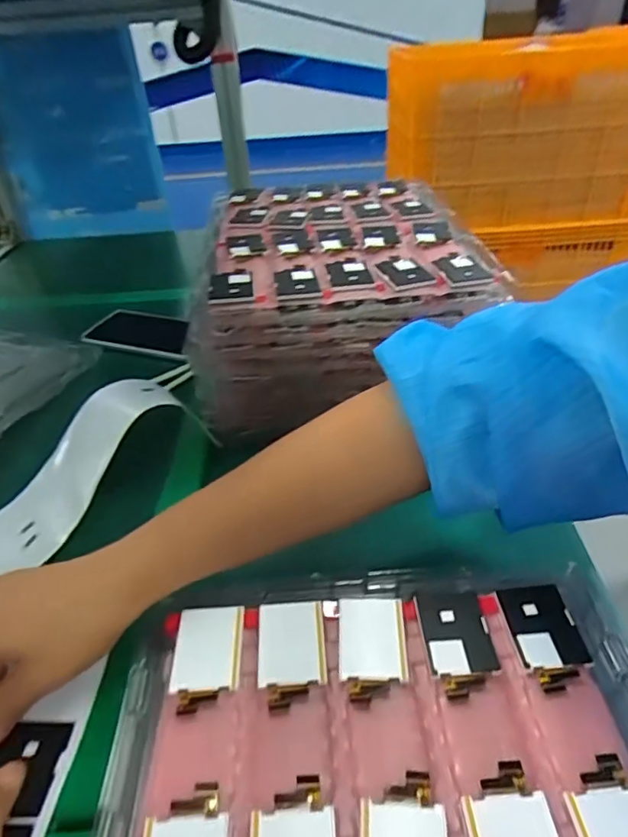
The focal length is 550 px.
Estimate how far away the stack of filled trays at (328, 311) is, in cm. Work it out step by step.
Endpoints: (193, 298), (513, 298)
True span ≈ 33.7 cm
Span in the image = 513 − 193 = 320 px
Distance from the camera = focal length × true span ÷ span in the image = 550 × 33.7 ÷ 320 = 57.9 cm
